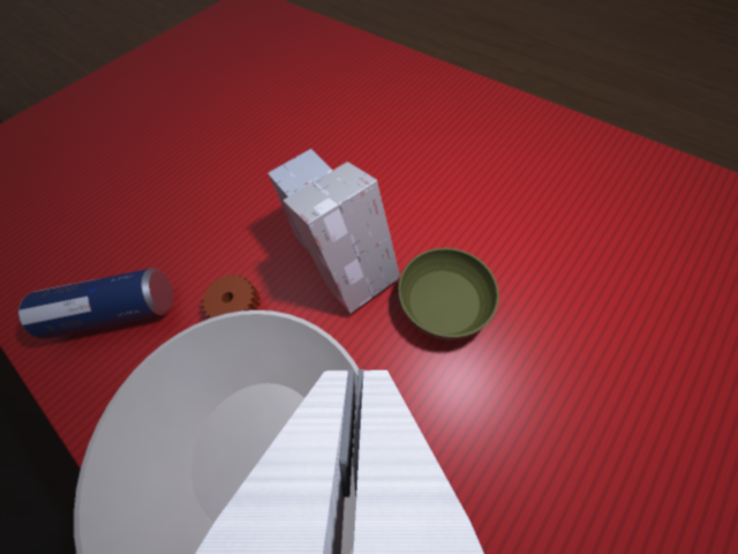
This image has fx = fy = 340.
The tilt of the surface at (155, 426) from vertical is 41 degrees.
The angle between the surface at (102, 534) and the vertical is 37 degrees.
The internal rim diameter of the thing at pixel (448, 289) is 95mm.
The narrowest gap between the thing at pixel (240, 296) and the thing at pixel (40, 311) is 43mm.
